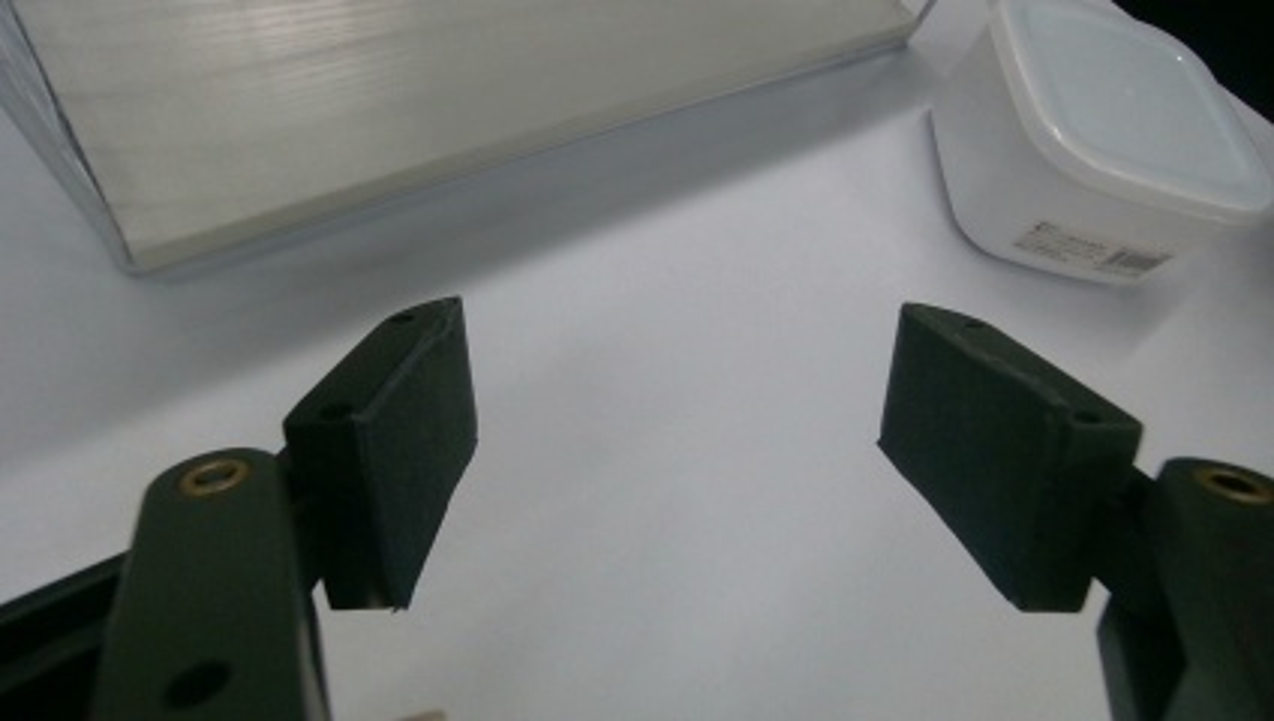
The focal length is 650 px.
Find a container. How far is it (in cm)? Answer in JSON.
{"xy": [1107, 175], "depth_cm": 24.8}
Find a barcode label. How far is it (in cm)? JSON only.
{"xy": [1080, 250], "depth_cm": 28.6}
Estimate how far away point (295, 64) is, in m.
0.241
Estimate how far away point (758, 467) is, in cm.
22.3
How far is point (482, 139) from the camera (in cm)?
24.7
